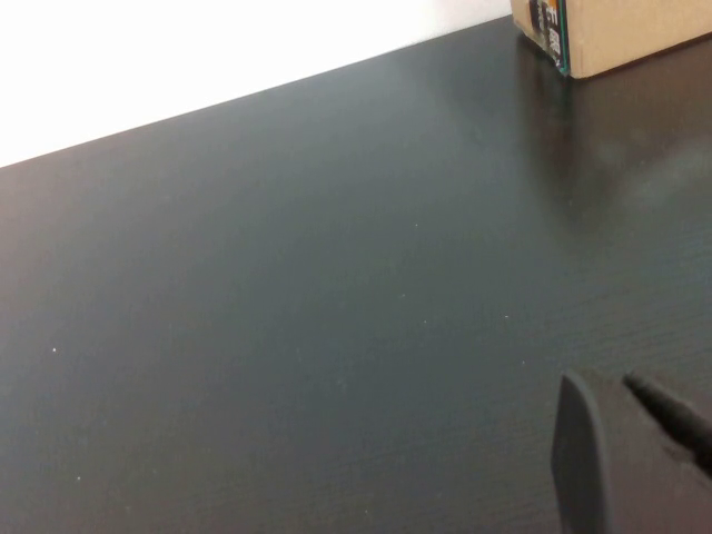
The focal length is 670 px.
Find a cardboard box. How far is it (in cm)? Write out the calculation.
Pixel: (592, 38)
Endpoints: (531, 38), (695, 38)
Span in pixels = 695 - 531 = 164 px
True span ≈ 10.6 cm
Distance = focal length × true span / span in pixels = 670 × 10.6 / 164 = 43.3 cm
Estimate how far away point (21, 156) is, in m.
0.61
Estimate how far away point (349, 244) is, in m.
0.39
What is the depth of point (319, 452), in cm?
29.3
